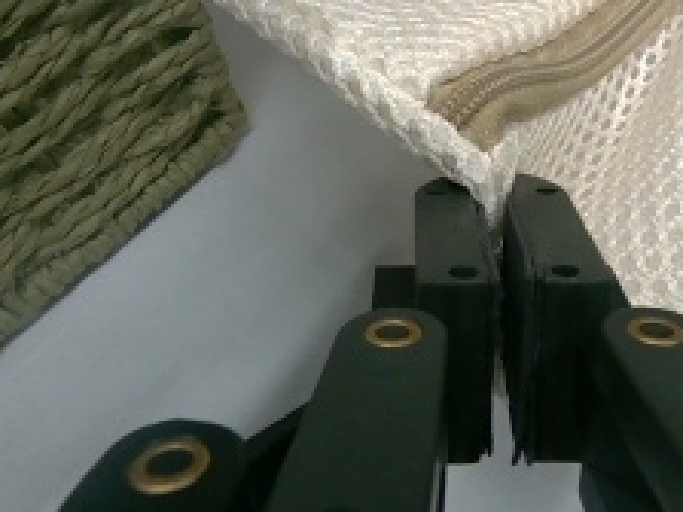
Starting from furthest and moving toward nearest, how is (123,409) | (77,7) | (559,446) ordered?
(123,409) > (77,7) > (559,446)

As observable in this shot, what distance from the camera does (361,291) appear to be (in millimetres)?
136

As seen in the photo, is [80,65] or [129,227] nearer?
[80,65]

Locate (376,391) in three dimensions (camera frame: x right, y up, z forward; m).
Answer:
(0.004, -0.014, 0.067)

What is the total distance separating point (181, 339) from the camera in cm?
13.5

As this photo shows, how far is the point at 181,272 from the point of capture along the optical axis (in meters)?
0.14

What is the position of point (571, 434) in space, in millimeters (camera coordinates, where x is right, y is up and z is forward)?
(30, -23, 82)

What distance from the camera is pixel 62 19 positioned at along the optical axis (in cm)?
10.8

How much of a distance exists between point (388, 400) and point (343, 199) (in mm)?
86

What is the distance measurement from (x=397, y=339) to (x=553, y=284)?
20 mm

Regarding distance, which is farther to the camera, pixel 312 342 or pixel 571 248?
pixel 312 342

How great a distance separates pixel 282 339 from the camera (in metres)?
0.13

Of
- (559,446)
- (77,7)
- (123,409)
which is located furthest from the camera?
(123,409)

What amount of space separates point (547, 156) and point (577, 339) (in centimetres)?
6.1

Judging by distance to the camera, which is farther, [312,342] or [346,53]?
[312,342]

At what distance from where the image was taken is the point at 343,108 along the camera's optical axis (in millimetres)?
159

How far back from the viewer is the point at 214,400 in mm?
129

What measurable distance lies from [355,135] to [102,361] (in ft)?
0.23

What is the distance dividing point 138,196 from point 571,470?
0.327ft

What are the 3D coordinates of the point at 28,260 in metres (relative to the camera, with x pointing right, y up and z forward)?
(-0.056, -0.001, 0.130)

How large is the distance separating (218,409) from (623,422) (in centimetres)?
8.2

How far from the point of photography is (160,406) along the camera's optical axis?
0.13 m

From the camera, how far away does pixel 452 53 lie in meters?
0.12
